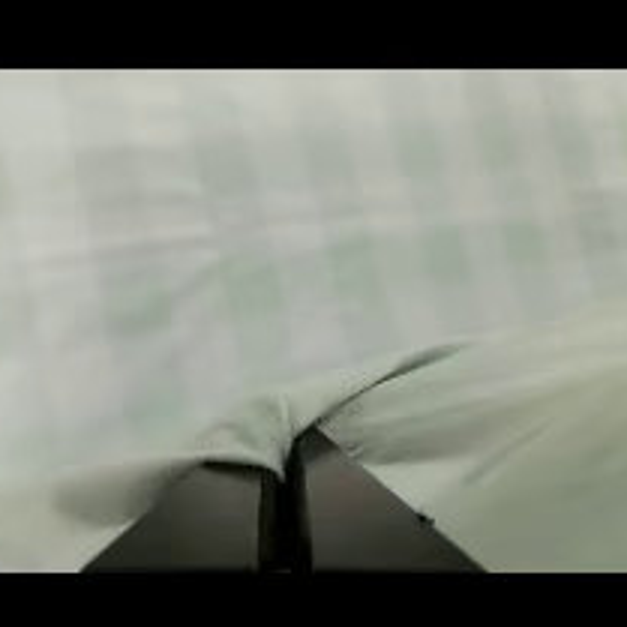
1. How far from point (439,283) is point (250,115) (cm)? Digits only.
17.9
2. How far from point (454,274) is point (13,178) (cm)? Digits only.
30.7
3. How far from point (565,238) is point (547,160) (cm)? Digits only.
6.7
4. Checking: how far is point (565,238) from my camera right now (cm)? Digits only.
59.0
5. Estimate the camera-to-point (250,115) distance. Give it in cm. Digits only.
49.0
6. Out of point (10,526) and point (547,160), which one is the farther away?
point (547,160)
